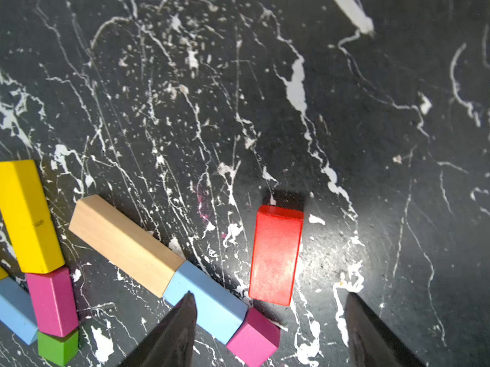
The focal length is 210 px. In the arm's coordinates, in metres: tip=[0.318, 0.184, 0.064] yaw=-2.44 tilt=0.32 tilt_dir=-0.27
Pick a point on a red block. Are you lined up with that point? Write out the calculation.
Red block: at (279, 222)
Where the gripper would land: (283, 260)
Error right in the picture ≈ -0.004 m
Error up in the picture ≈ 0.023 m
Picture right, in the arm's axes = (cos(yaw), sin(yaw)) = (cos(-2.44), sin(-2.44)) = (-0.764, -0.645)
Picture up, in the arm's axes = (-sin(yaw), cos(yaw)) = (0.645, -0.764)
Move = error right * picture right + error up * picture up = -0.004 * (-0.764, -0.645) + 0.023 * (0.645, -0.764) = (0.018, -0.015) m
Goal = tip + move = (0.318, 0.184) + (0.018, -0.015) = (0.336, 0.169) m
Length of the move = sqrt(0.018^2 + (-0.015)^2) = 0.023 m
Lined up (within 0.02 m)? 0.023 >= 0.02, so no
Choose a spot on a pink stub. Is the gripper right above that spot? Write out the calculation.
Pink stub: at (50, 287)
Where the gripper would land: (283, 260)
Error right in the picture ≈ -0.204 m
Error up in the picture ≈ -0.050 m
Picture right, in the arm's axes = (cos(yaw), sin(yaw)) = (cos(-2.44), sin(-2.44)) = (-0.764, -0.645)
Picture up, in the arm's axes = (-sin(yaw), cos(yaw)) = (0.645, -0.764)
Move = error right * picture right + error up * picture up = -0.204 * (-0.764, -0.645) + (-0.050) * (0.645, -0.764) = (0.124, 0.170) m
Goal = tip + move = (0.318, 0.184) + (0.124, 0.170) = (0.442, 0.354) m
Length of the move = sqrt(0.124^2 + 0.170^2) = 0.210 m
Lined up (within 0.02 m)? 0.210 >= 0.02, so no
